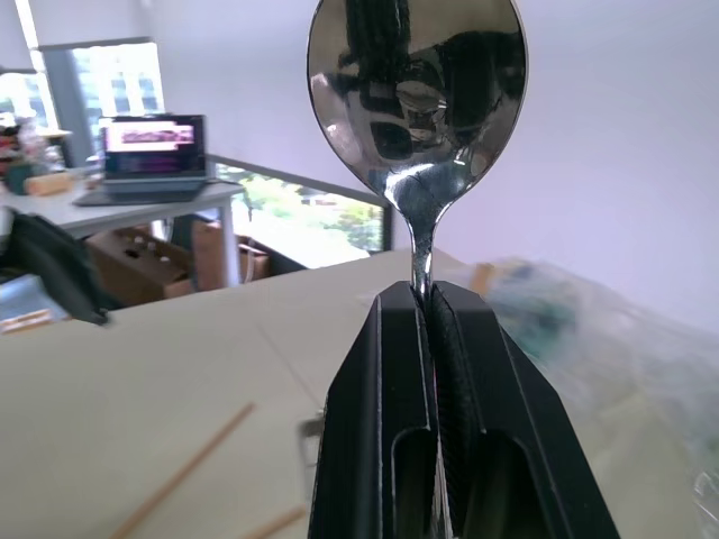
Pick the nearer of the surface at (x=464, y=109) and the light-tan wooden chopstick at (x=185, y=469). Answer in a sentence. The surface at (x=464, y=109) is closest.
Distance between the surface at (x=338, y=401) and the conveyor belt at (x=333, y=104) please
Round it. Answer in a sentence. This photo doesn't show any conveyor belt.
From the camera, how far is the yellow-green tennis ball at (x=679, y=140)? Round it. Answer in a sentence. I can't spot any yellow-green tennis ball.
